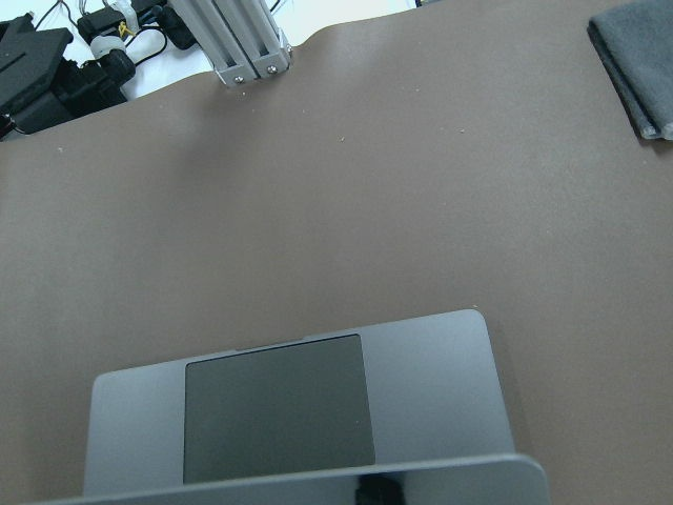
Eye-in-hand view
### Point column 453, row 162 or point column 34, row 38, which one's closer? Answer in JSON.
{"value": "point column 453, row 162"}

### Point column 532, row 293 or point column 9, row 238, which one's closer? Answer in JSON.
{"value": "point column 532, row 293"}

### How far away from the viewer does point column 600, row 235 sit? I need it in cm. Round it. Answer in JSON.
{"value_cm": 33}

